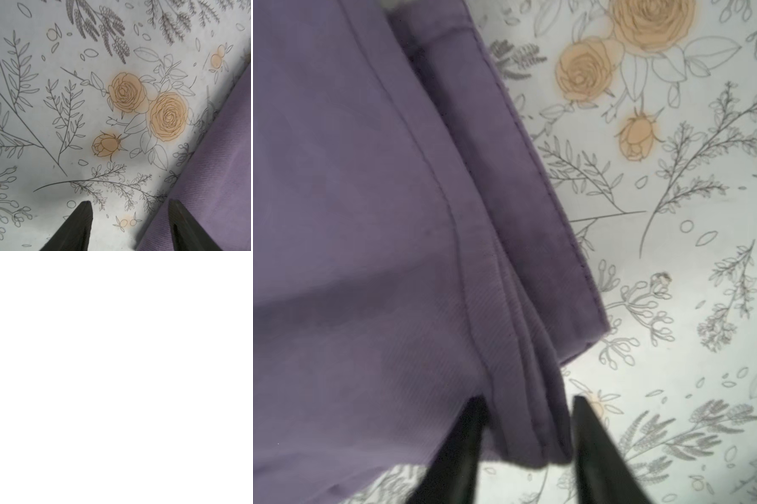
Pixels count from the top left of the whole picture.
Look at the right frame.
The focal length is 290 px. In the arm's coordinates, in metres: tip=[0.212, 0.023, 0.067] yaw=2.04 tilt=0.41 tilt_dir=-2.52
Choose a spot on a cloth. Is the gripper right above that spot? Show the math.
Cloth: pixel (299, 258)
Spot straight below the gripper: (535, 345)
Error right in the picture ≈ -0.094 m
Error up in the picture ≈ 0.045 m
Picture right, in the arm's axes = (cos(yaw), sin(yaw)) = (cos(2.04), sin(2.04)) = (-0.452, 0.892)
Picture up, in the arm's axes = (-sin(yaw), cos(yaw)) = (-0.892, -0.452)
Move = error right × picture right + error up × picture up = -0.094 × (-0.452, 0.892) + 0.045 × (-0.892, -0.452) = (0.002, -0.104) m
Goal = tip + move = (0.212, 0.023) + (0.002, -0.104) = (0.214, -0.081) m
Length of the move = √(0.002² + (-0.104)²) = 0.104 m
Lined up (within 0.02 m)? 0.104 ≥ 0.02, so no
